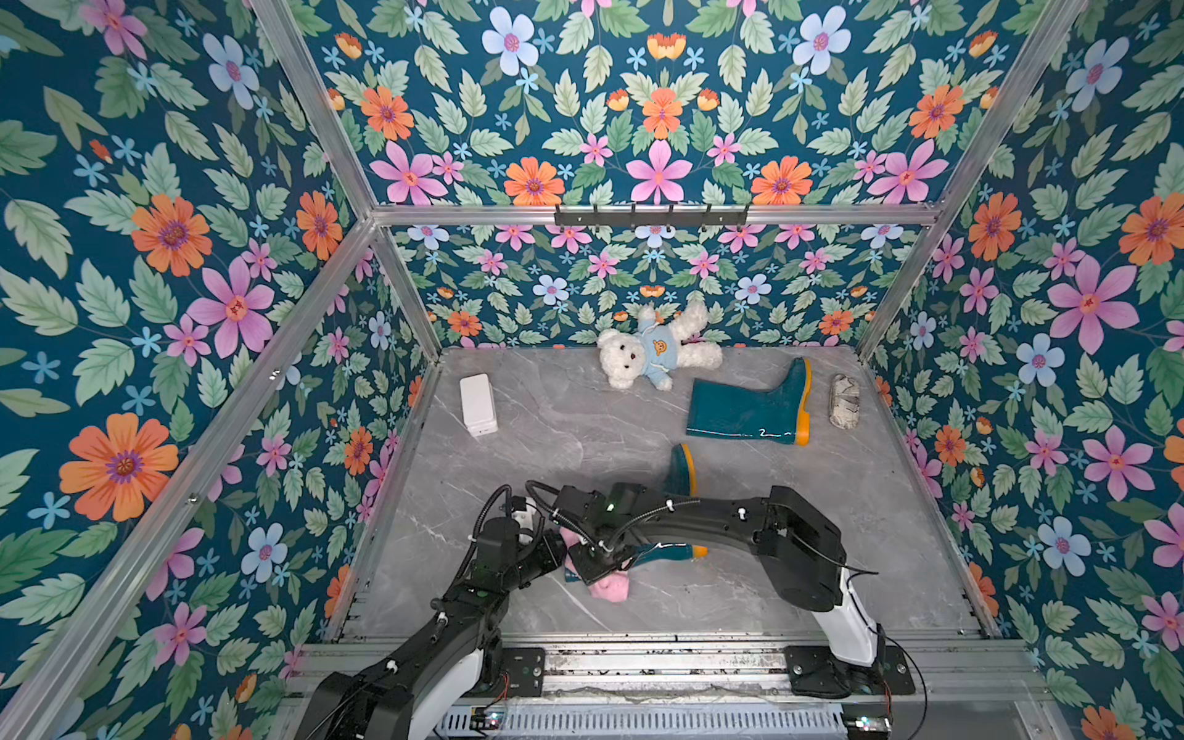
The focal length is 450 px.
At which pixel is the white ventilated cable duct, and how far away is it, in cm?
(680, 721), 71.2 cm
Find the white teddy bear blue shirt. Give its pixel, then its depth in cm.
(657, 347), 111.5 cm
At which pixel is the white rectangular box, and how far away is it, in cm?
(476, 406), 105.4 cm
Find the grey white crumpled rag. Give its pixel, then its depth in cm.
(844, 407), 106.5 cm
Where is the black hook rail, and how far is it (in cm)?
(697, 215), 94.3 cm
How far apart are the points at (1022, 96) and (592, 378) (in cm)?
98.0
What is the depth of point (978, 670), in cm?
76.5
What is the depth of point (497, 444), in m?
1.048
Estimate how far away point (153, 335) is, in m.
0.542
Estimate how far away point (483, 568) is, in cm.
67.6
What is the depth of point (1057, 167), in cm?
71.5
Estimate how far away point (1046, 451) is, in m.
0.745
